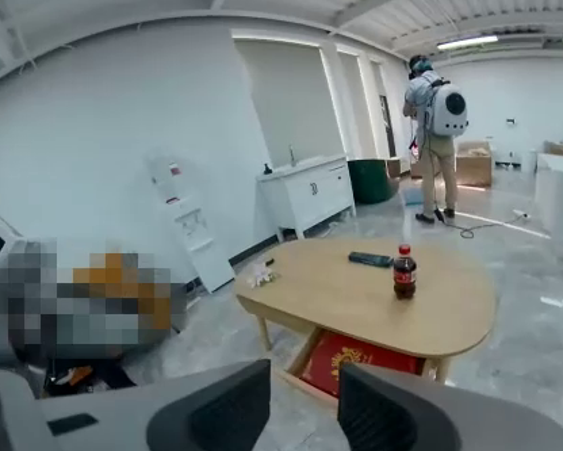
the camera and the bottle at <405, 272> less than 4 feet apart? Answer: Yes.
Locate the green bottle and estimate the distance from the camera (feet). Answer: I can't spot any green bottle.
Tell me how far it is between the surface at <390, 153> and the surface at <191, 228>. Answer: Somewhere around 14.0 feet.
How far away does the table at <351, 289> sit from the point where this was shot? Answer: Approximately 2.0 feet.
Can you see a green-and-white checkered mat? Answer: No.
